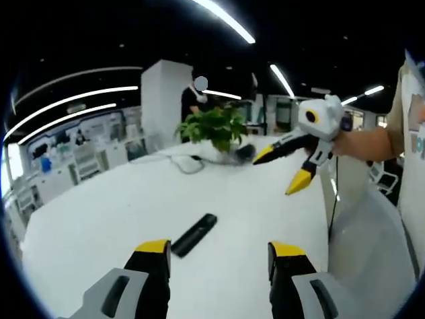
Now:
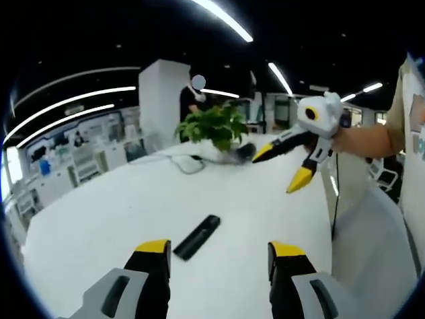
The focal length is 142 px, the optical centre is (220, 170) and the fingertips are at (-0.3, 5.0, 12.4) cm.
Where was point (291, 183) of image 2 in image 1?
[290, 185]
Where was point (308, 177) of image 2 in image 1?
[307, 179]
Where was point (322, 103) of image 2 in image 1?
[322, 106]
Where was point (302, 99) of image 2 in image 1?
[303, 102]
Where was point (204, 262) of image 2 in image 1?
[201, 261]
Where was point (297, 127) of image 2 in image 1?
[298, 130]
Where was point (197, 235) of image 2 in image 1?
[193, 232]
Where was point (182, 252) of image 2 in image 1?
[178, 249]
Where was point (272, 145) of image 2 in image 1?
[272, 147]
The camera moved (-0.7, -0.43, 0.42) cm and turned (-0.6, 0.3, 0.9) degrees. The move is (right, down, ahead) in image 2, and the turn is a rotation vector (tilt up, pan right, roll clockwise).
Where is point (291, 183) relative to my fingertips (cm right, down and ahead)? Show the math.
In image 1: (290, 185)
Lens distortion: small
Corrected for the turn = (290, 185) rotated by (0.6, -0.3, -0.9) degrees = (289, 182)
Parallax in x = 289 − 291 = -2 px, too small to triangulate
Depth by eye ≈ 19.6 cm
Right of the camera ≈ 10.7 cm
Down from the camera ≈ 1.9 cm
Offset = (right, down, depth) − fingertips = (10.7, 1.9, 19.6) − (-0.3, 5.0, 12.4) = (11.0, -3.1, 7.2) cm
Would the fingertips close on that exact spot? no
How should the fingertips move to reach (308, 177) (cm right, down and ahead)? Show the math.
In image 1: (307, 179)
Lens distortion: too large to triangulate
Depth by eye ≈ 18.9 cm
Right of the camera ≈ 13.5 cm
Down from the camera ≈ 1.0 cm
Offset = (right, down, depth) − fingertips = (13.5, 1.0, 18.9) − (-0.3, 5.0, 12.4) = (13.8, -4.0, 6.5) cm
Would the fingertips close on that exact spot? no
